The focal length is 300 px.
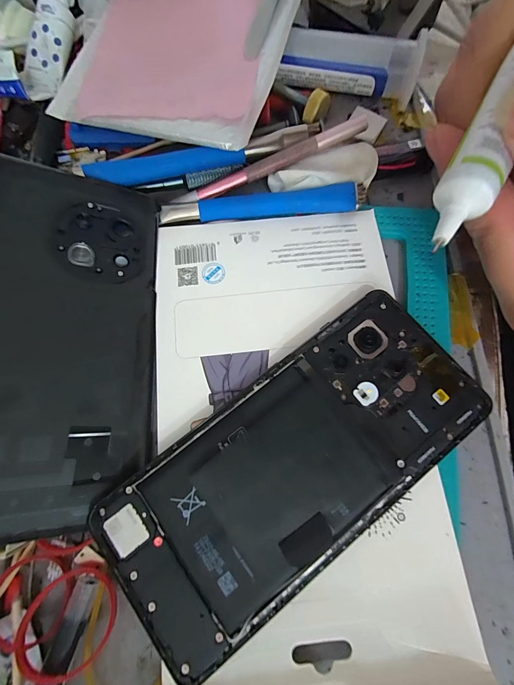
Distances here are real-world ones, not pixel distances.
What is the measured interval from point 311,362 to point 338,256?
61 millimetres

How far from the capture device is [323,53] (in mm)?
190

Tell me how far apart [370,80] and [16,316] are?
22.8cm

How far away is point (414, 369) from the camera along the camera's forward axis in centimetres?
13.2

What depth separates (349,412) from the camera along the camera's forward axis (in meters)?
0.126

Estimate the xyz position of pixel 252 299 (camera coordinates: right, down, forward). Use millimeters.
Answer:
(-2, -22, 153)

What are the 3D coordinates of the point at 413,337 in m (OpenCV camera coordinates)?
(0.071, -0.002, 0.136)

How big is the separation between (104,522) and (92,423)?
0.040m

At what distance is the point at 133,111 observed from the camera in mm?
165

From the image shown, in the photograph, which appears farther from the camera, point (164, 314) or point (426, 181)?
point (426, 181)

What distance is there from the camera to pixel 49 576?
12.4 centimetres

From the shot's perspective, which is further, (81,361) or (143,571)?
(81,361)

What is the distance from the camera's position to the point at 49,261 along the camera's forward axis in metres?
0.137

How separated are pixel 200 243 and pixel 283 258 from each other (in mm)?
44

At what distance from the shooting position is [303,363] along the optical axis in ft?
0.439

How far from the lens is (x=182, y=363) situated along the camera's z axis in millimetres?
144

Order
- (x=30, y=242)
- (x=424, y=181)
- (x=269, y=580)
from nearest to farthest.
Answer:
(x=269, y=580) < (x=30, y=242) < (x=424, y=181)

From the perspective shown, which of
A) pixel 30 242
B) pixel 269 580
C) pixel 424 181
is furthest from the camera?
pixel 424 181

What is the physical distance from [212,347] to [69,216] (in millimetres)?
91

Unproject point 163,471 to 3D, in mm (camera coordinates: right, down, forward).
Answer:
(-38, 53, 122)

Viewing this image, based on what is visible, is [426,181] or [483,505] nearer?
[483,505]

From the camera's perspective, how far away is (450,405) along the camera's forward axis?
126 millimetres

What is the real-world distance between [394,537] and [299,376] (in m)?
0.075
